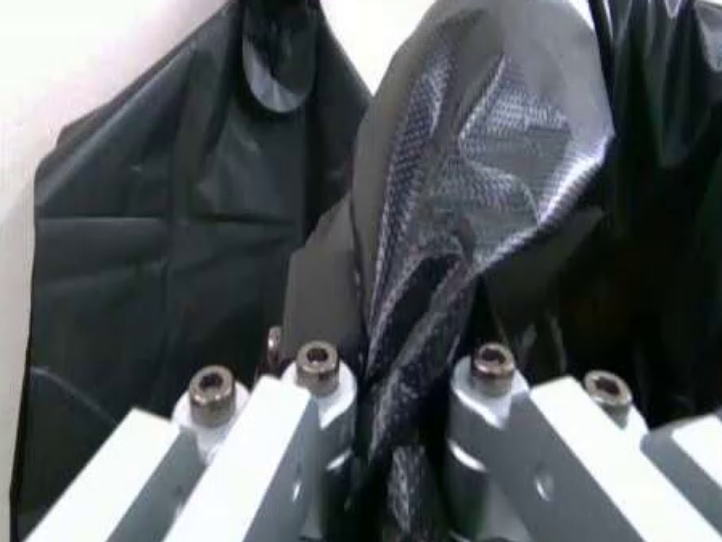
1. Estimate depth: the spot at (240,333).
The spot at (240,333) sits about 14.7 inches away.
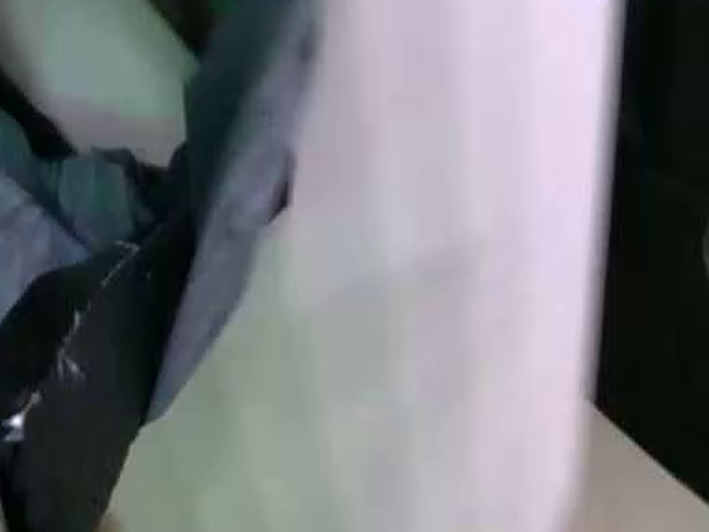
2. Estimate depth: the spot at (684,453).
The spot at (684,453) sits about 12.2 inches away.
